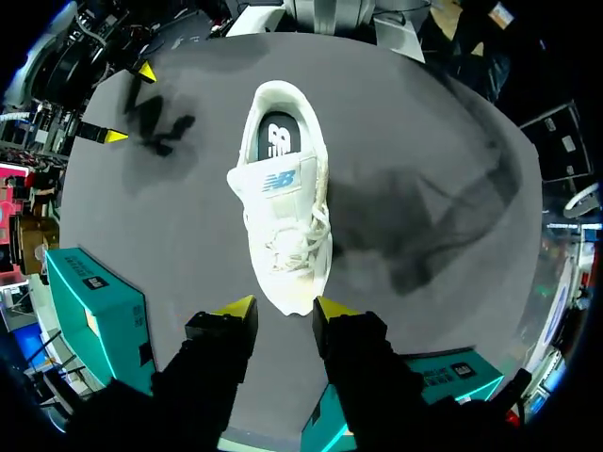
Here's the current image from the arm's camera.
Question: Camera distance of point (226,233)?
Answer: Roughly 0.294 m from the viewpoint.

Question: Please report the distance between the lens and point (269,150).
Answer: Estimated at 0.244 m.

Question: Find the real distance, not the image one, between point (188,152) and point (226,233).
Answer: 0.162 m

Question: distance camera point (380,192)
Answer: Looks like 0.277 m.

